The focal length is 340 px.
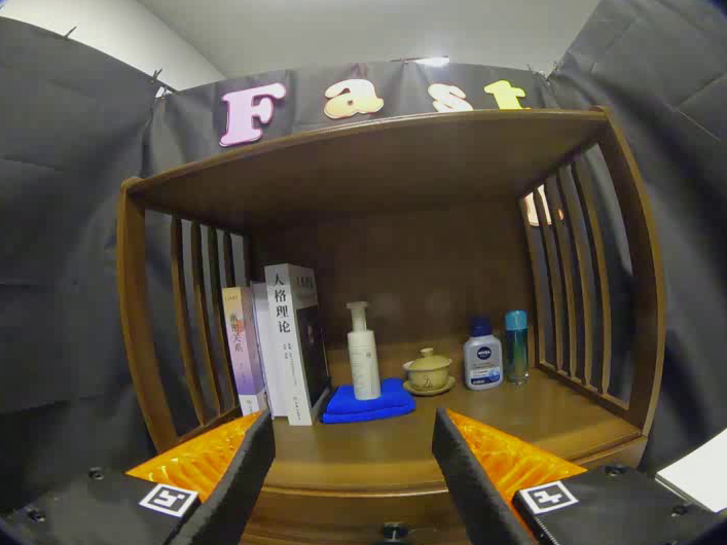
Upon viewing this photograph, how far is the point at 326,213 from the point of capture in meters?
0.566

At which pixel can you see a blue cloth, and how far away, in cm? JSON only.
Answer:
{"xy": [368, 404], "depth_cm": 44.6}

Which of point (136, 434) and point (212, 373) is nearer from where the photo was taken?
point (212, 373)

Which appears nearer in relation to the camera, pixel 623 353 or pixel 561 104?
pixel 623 353

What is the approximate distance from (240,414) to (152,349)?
0.738 feet

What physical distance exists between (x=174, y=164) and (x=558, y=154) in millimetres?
1244

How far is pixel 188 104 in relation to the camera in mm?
1153

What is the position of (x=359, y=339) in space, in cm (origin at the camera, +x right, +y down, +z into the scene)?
(-0.6, 11.8, 50.5)

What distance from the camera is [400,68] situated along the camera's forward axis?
120.2 centimetres

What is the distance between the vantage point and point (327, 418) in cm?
43.0

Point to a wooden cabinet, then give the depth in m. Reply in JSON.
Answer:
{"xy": [402, 474], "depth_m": 0.279}

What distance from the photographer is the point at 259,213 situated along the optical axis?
0.508 m

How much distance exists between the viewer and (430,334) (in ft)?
1.948

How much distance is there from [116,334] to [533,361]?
1017mm

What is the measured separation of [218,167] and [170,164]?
101.1cm

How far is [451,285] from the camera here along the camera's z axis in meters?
0.599

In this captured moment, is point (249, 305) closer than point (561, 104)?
Yes

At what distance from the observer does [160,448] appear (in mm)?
279

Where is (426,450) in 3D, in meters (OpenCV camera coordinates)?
(0.071, 0.228, 0.323)
